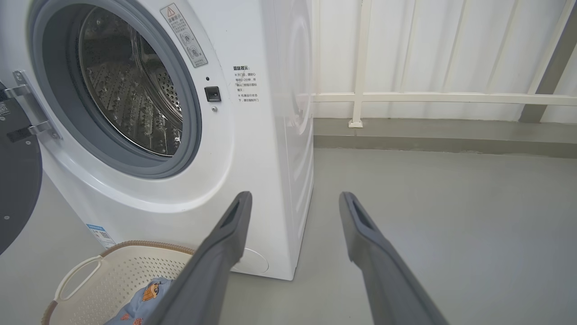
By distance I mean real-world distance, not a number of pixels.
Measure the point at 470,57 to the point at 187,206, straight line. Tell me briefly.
Around 114.6 cm.
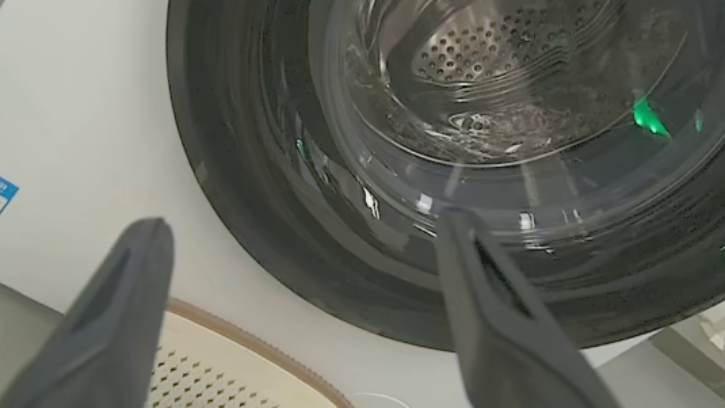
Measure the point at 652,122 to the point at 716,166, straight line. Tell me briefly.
Around 4.9 cm.
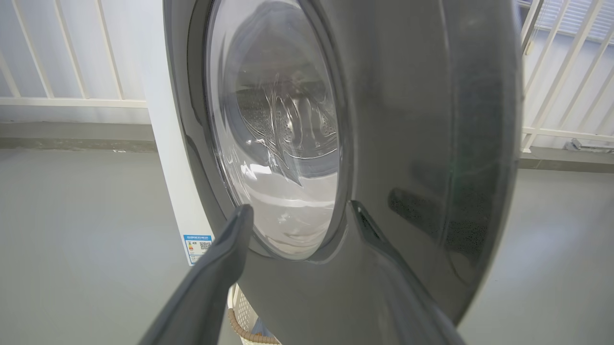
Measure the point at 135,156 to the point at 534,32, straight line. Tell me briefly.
Around 197.9 cm.
